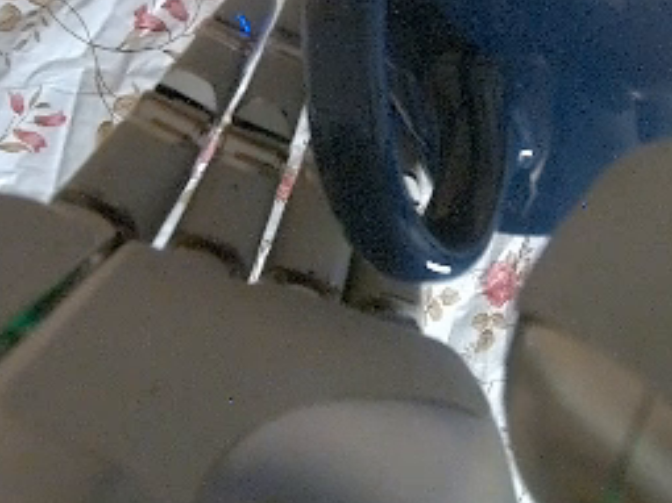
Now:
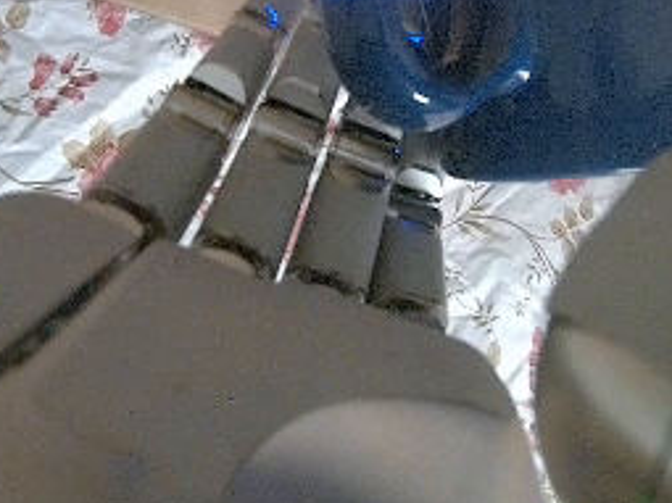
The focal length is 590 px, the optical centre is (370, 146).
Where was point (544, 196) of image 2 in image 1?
hidden
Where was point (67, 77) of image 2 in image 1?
out of view
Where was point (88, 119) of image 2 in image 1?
out of view
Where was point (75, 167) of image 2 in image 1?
out of view
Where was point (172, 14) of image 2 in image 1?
out of view
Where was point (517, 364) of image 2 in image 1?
hidden
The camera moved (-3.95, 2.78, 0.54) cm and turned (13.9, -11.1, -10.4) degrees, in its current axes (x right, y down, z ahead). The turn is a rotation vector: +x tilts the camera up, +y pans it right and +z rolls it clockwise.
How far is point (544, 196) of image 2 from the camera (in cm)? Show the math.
Same point in image 1: hidden, so can't triangulate
Depth ≈ 60.4 cm
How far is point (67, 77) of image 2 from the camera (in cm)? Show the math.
Same point in image 1: out of view, so can't triangulate
Depth ≈ 50.7 cm
